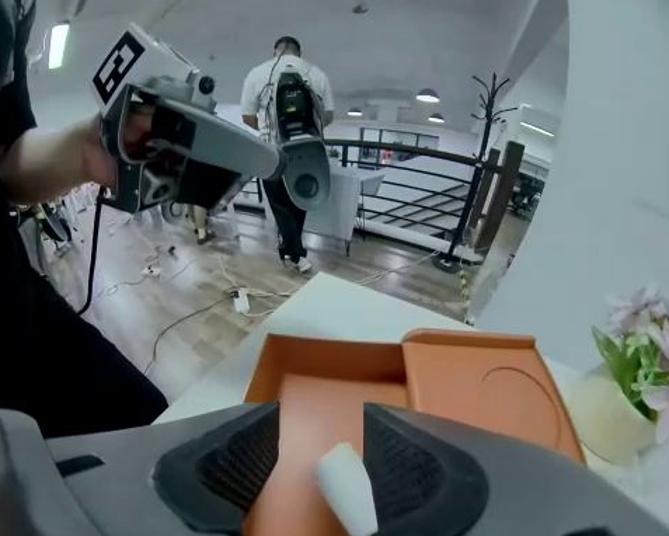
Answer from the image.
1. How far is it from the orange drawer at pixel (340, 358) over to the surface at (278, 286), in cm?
143 centimeters
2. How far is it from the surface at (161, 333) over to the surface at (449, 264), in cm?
255 centimeters
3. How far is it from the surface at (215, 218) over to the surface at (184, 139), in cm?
309 centimeters
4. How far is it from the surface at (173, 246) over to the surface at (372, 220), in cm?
237 centimeters
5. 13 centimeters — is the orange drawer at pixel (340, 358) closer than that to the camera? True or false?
false
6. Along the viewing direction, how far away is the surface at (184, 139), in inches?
5 inches
